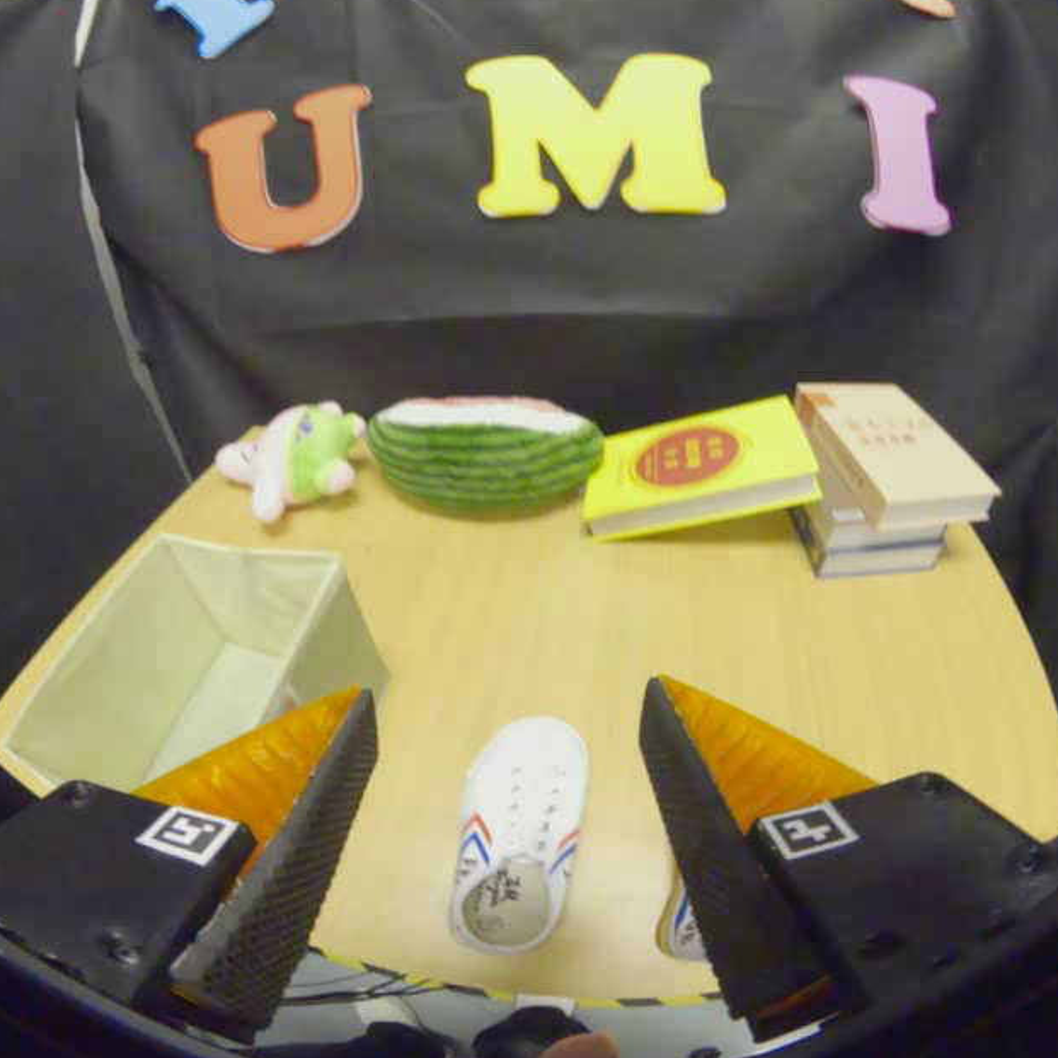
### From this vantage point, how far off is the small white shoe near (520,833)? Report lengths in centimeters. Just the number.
30.4

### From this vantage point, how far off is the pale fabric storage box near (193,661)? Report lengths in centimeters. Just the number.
46.1

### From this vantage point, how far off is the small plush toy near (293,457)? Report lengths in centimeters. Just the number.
71.3

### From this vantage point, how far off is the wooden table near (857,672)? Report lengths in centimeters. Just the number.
42.3

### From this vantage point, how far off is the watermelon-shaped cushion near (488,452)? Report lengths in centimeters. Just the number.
63.6

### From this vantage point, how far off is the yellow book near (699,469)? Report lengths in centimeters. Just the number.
60.6

